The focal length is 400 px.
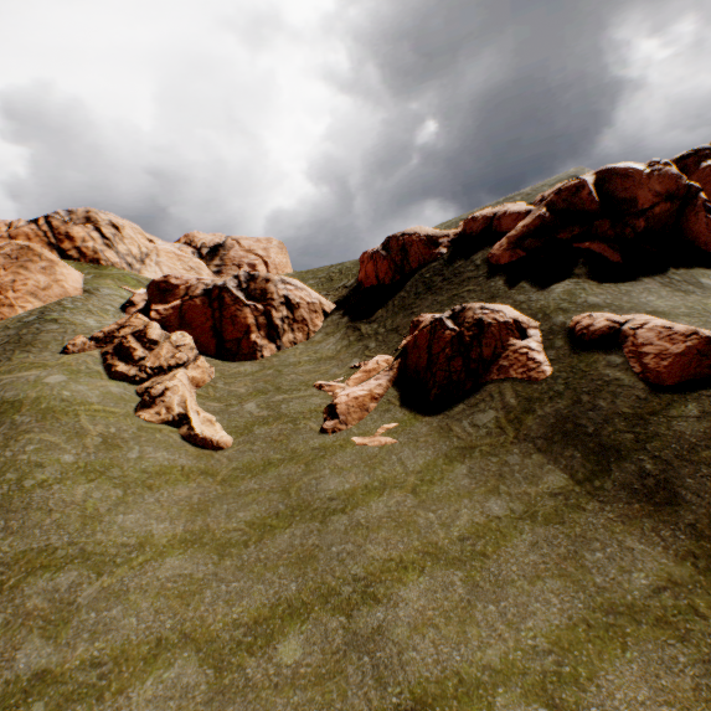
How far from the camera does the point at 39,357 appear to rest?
19510 millimetres

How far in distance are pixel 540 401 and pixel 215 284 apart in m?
22.0

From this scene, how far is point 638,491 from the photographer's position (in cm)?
1014

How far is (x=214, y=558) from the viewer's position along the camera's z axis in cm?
1122

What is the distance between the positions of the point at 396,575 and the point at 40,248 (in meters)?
31.5

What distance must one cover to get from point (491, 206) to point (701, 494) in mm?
24713

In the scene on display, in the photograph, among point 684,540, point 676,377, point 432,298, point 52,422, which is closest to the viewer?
point 684,540

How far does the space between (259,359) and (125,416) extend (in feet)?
31.2

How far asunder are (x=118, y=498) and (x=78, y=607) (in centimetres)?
380

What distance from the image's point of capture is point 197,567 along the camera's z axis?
10948mm

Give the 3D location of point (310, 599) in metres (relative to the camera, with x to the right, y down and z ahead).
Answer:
(-1.09, 6.07, 9.65)

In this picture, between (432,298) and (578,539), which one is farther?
(432,298)

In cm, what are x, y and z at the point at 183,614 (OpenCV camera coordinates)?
(-424, 641, 969)

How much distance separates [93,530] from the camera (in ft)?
39.2

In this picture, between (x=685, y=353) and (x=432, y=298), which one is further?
(x=432, y=298)

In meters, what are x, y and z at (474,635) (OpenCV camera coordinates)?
(2.56, 6.01, 8.17)

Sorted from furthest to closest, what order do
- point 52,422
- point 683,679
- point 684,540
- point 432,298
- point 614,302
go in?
point 432,298
point 614,302
point 52,422
point 684,540
point 683,679

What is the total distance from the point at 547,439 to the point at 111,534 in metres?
13.8

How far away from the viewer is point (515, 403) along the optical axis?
1442 cm

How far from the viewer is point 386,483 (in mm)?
13158

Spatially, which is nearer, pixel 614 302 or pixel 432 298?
pixel 614 302

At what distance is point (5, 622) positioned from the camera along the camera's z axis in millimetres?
9635

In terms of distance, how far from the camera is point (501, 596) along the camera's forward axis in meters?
8.89
